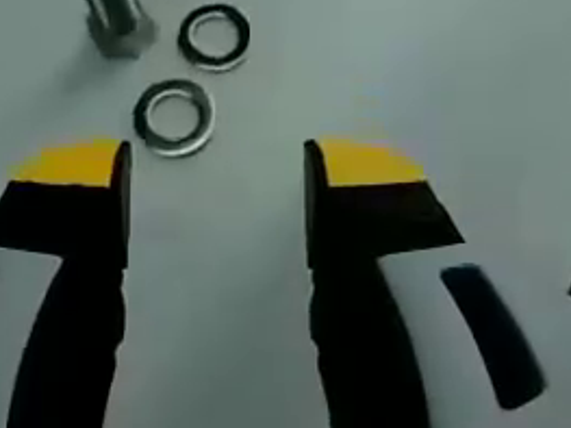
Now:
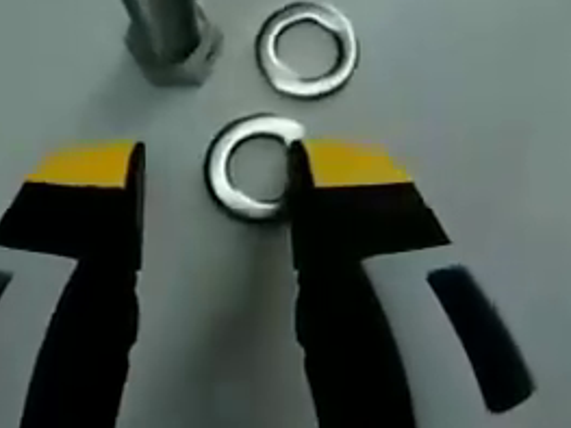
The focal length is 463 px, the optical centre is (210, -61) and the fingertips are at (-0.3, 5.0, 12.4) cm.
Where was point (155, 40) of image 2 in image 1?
[104, 22]
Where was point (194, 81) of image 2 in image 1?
[132, 56]
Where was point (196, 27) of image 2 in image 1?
[132, 13]
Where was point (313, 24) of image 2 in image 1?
[224, 20]
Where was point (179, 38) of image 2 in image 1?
[117, 19]
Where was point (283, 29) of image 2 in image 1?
[200, 22]
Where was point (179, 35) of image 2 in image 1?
[118, 19]
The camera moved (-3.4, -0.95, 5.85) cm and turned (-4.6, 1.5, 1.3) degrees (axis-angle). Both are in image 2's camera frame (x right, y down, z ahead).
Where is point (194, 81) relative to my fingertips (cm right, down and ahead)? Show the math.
Same point in image 1: (132, 56)
Lens distortion: small
With the camera's turn undone = (132, 56) rotated by (4.6, -1.5, -1.3) degrees = (123, 19)
Shift in x = 123 - 194 = -71 px
Pixels from centre = 123 - 210 = -87 px
Depth = (focal length · move right - pixels from centre · move ahead) / shift = (463 · (-3.4) - (-87) · 5.85) / (-71) = (-1574.2 - (-508.95)) / (-71) = -1065.25 / (-71) = 15.0 cm
Right of the camera ≈ -0.6 cm
Down from the camera ≈ 4.7 cm
Offset = (right, down, depth) - fingertips = (-0.6, 4.7, 15.0) - (-0.3, 5.0, 12.4) = (-0.3, -0.3, 2.6) cm
Between the fingers? no
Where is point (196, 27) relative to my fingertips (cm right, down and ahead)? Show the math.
Same point in image 1: (132, 13)
Lens distortion: small
With the camera's turn undone = (132, 13) rotated by (4.6, -1.5, -1.3) degrees = (122, -23)
Shift in x = 122 - 196 = -74 px
Pixels from centre = 122 - 210 = -88 px
Depth = (focal length · move right - pixels from centre · move ahead) / shift = (463 · (-3.4) - (-88) · 5.85) / (-74) = (-1574.2 - (-514.8)) / (-74) = -1059.4 / (-74) = 14.3 cm
Right of the camera = (x - centre x) · depth / focal length = (196 - 210) · 14.3 / 463 = -0.4 cm
Down from the camera = (y - centre y) · depth / focal length = (27 - (-61)) · 14.3 / 463 = 2.7 cm
Offset = (right, down, depth) - fingertips = (-0.4, 2.7, 14.3) - (-0.3, 5.0, 12.4) = (-0.1, -2.3, 1.9) cm
Between the fingers? no
